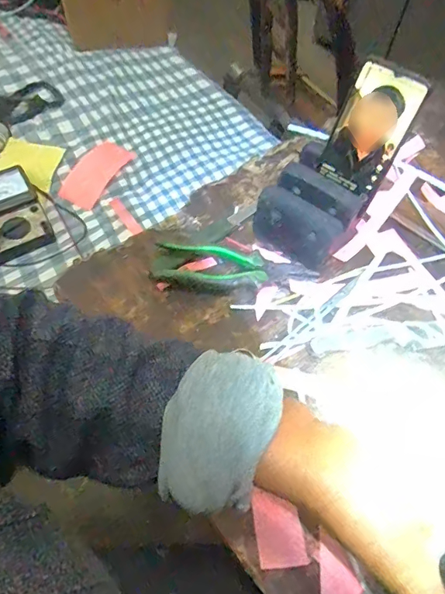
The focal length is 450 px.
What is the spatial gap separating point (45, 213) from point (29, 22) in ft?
2.340

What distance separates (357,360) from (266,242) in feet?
0.593

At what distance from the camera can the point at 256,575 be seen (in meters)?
0.400

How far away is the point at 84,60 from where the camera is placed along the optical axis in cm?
111.0

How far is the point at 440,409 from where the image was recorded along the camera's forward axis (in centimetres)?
48.7

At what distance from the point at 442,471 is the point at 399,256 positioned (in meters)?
0.255

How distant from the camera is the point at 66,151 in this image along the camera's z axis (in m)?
0.896

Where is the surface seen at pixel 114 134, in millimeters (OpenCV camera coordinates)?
(-232, -349, 956)

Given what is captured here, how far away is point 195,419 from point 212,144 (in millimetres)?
779

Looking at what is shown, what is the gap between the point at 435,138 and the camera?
0.684 m

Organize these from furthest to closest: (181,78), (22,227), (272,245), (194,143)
(181,78) > (194,143) > (22,227) > (272,245)

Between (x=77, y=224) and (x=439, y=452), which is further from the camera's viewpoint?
(x=77, y=224)

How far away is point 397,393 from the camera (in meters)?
0.496

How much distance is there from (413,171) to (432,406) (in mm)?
301

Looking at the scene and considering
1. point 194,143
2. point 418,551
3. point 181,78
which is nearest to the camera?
point 418,551

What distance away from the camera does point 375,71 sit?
463 millimetres

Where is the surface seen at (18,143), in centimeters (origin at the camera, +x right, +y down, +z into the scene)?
(-41.6, -31.3, 91.2)

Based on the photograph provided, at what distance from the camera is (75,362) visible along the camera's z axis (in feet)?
0.926

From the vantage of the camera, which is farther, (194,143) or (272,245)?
(194,143)

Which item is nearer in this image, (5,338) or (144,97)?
(5,338)

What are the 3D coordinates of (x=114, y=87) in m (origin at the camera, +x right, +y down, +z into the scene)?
(-0.244, -0.472, 1.000)

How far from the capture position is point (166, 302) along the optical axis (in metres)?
0.534

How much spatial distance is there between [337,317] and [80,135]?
2.327 ft
